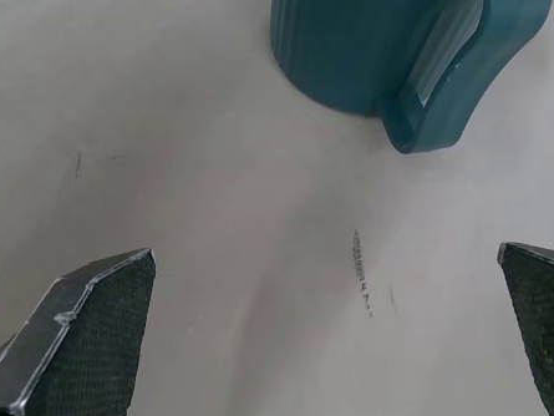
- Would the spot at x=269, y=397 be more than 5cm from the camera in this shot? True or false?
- true
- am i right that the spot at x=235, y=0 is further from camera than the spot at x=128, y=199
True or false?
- true
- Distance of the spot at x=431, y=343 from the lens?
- roughly 14.0cm
